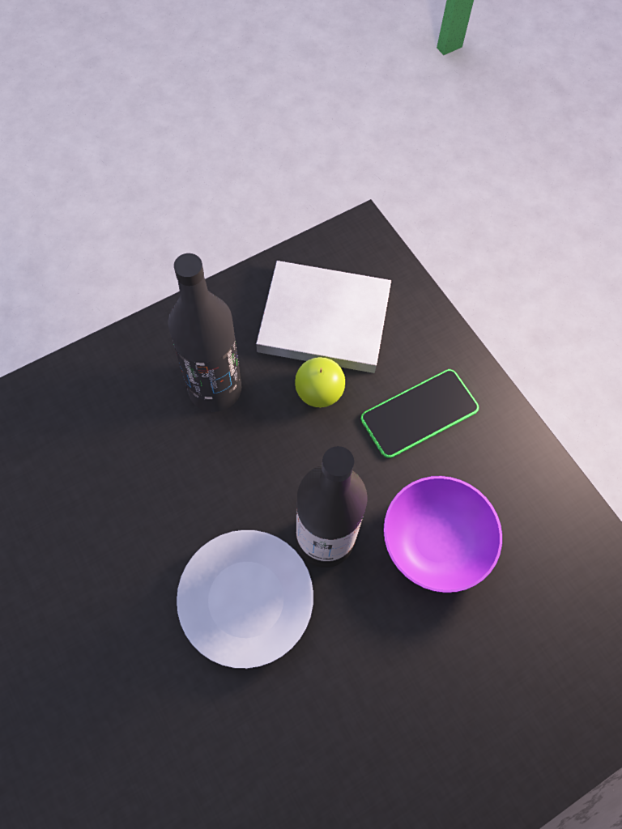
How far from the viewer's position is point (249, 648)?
0.920 metres

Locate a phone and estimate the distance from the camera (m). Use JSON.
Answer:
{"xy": [419, 414], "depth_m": 1.050}

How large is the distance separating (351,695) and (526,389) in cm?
124.2

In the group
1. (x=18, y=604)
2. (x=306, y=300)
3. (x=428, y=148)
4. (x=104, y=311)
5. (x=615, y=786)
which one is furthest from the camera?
(x=428, y=148)

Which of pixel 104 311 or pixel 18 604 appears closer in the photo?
pixel 18 604

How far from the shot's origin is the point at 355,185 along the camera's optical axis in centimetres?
221.6

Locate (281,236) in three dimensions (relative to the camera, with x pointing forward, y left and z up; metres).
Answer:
(2.138, 0.084, 0.504)

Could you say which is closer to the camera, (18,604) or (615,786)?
(615,786)

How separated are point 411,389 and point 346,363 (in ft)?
0.325

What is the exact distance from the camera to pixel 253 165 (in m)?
2.237

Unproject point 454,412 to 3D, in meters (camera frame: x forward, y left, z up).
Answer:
(1.053, -0.201, 0.003)

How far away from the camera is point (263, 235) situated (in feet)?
7.014

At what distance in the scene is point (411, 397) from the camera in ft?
3.478

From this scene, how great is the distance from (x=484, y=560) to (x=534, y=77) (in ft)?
6.503

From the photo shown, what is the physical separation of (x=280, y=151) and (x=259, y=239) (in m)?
0.322

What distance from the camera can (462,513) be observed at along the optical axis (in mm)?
994

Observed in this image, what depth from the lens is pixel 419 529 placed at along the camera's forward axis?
990 millimetres

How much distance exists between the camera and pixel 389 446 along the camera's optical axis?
103.0 centimetres
